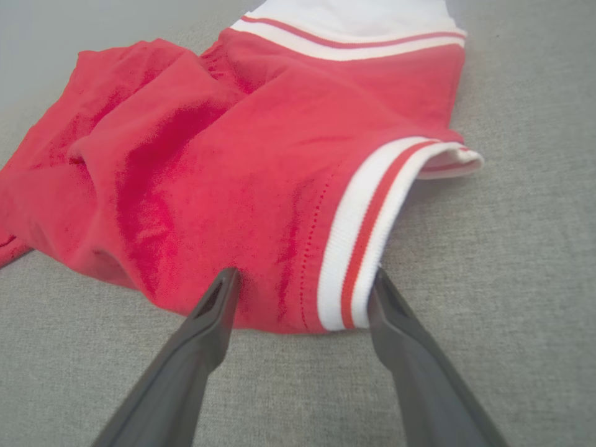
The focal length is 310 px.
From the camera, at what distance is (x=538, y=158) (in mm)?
116

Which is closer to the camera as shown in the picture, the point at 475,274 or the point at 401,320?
the point at 401,320

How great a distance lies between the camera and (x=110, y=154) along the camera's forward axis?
0.432 ft

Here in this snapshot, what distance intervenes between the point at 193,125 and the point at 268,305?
0.091m

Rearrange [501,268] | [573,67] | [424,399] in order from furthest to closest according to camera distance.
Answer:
1. [573,67]
2. [501,268]
3. [424,399]

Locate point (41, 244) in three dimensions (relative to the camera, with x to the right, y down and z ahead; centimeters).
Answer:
(-14.9, 1.2, 17.3)

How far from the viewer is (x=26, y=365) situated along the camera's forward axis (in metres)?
0.166

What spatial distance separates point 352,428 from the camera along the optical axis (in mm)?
96

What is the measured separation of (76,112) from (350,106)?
0.667 ft

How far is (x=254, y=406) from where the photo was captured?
11.0 cm

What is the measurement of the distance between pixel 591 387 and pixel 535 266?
0.038 meters

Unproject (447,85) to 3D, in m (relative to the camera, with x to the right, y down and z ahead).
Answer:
(0.064, -0.059, 0.134)

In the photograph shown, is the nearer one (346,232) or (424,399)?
(424,399)

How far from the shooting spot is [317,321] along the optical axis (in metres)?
0.095

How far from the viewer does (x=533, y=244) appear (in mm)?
104

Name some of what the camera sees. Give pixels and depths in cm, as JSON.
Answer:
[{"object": "cuff", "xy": [362, 248], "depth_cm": 8.7}]

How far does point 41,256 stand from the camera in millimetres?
206

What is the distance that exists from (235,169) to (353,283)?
61 mm
